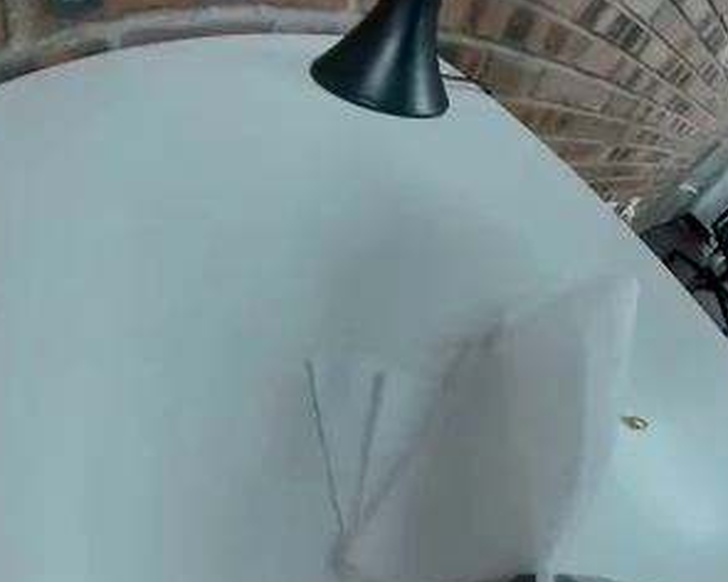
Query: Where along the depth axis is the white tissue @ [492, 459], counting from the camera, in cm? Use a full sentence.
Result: The camera is separated from the white tissue @ [492, 459] by 11.1 cm.
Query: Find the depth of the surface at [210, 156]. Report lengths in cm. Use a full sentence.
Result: The camera sees the surface at [210, 156] at a depth of 18.3 cm.
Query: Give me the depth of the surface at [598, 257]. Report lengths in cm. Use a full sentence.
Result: From the lens, the surface at [598, 257] is about 20.5 cm away.
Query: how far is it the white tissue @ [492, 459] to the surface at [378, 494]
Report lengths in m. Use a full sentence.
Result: distance from the white tissue @ [492, 459] to the surface at [378, 494] is roughly 0.040 m
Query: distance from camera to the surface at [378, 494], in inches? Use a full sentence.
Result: The surface at [378, 494] appears at a camera distance of 4.2 in.
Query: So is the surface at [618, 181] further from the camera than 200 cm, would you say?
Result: no
